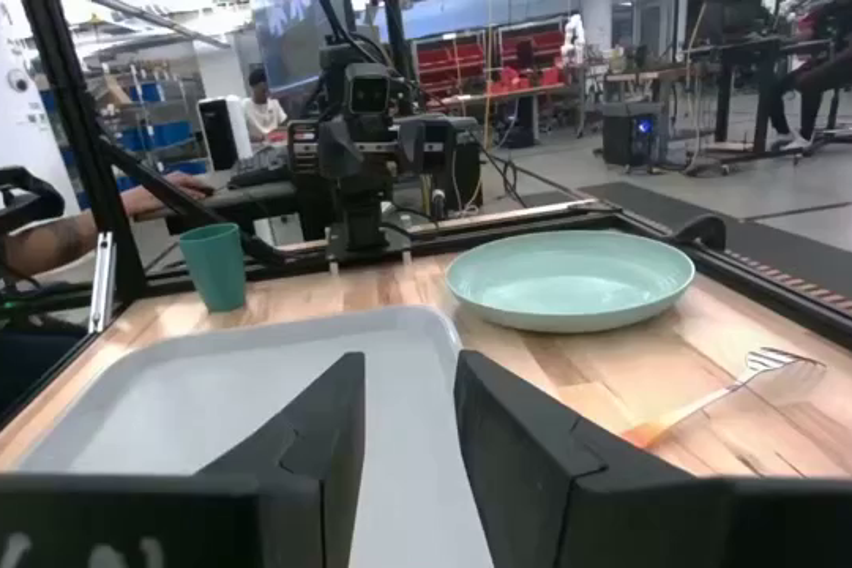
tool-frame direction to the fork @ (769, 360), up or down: down
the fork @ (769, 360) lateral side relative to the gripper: right
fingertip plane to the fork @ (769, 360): 26.6 centimetres
